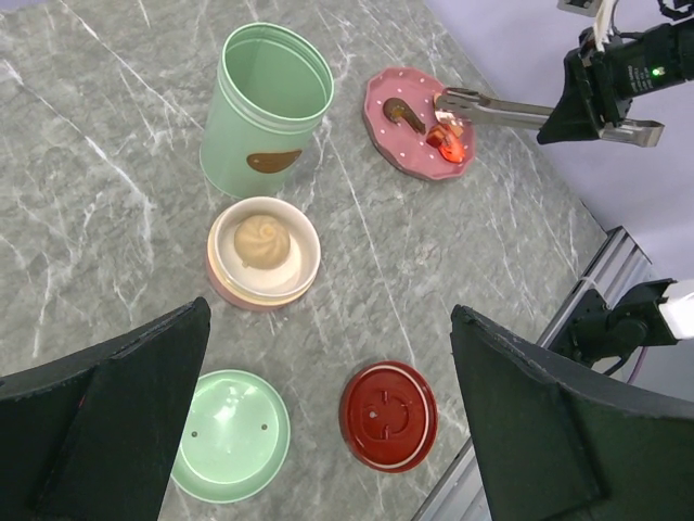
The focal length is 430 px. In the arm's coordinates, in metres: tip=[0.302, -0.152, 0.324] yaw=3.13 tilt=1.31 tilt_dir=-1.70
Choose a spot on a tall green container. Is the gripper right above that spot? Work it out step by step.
Tall green container: pixel (273, 86)
Where the gripper would land: (214, 394)
Offset right in the image ≈ 0.009 m
Offset up in the image ≈ 0.307 m
Image right, in the arm's axes = (cos(yaw), sin(yaw)) = (cos(3.13), sin(3.13)) = (-1.000, 0.012)
Image up, in the arm's axes = (-sin(yaw), cos(yaw)) = (-0.012, -1.000)
Move = offset right × image right + offset up × image up = 0.009 × (-1.000, 0.012) + 0.307 × (-0.012, -1.000) = (-0.013, -0.307) m
Goal = tip + move = (0.302, -0.152) + (-0.013, -0.307) = (0.289, -0.459) m
Distance to move = √((-0.013)² + (-0.307)²) = 0.307 m
Lined up (within 0.02 m)? 0.307 ≥ 0.02, so no
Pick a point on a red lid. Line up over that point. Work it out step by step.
Red lid: pixel (388, 417)
Where the gripper would land: (214, 394)
Offset right in the image ≈ 0.193 m
Offset up in the image ≈ -0.013 m
Image right, in the arm's axes = (cos(yaw), sin(yaw)) = (cos(3.13), sin(3.13)) = (-1.000, 0.012)
Image up, in the arm's axes = (-sin(yaw), cos(yaw)) = (-0.012, -1.000)
Move = offset right × image right + offset up × image up = 0.193 × (-1.000, 0.012) + (-0.013) × (-0.012, -1.000) = (-0.193, 0.015) m
Goal = tip + move = (0.302, -0.152) + (-0.193, 0.015) = (0.109, -0.137) m
Distance to move = √((-0.193)² + 0.015²) = 0.194 m
Lined up before moving (within 0.02 m)? 0.194 ≥ 0.02, so no
